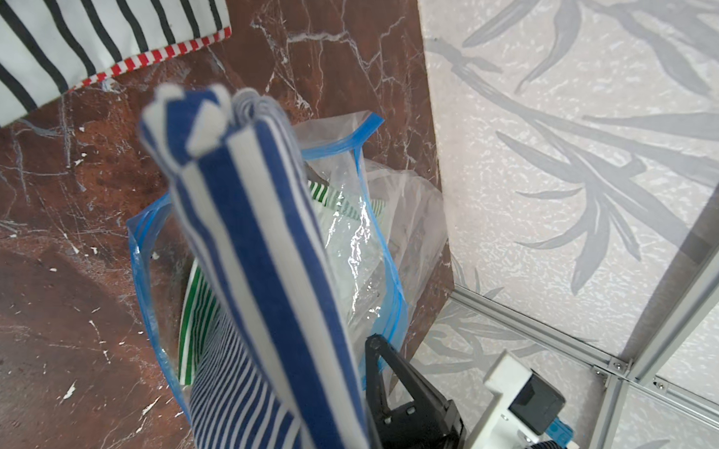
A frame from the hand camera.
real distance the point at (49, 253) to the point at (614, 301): 79 centimeters
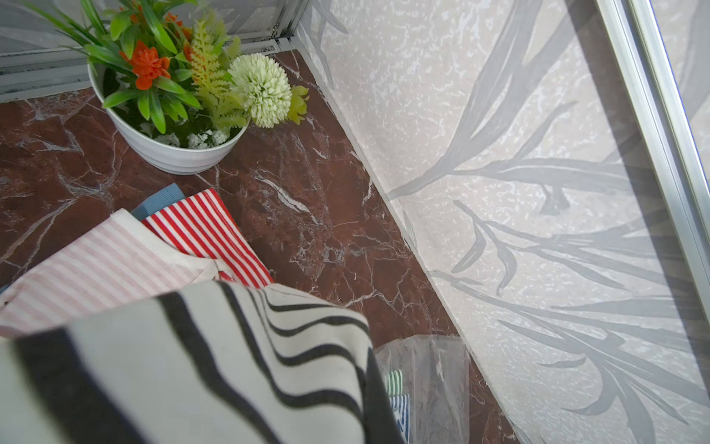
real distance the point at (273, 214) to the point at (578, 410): 73 centimeters
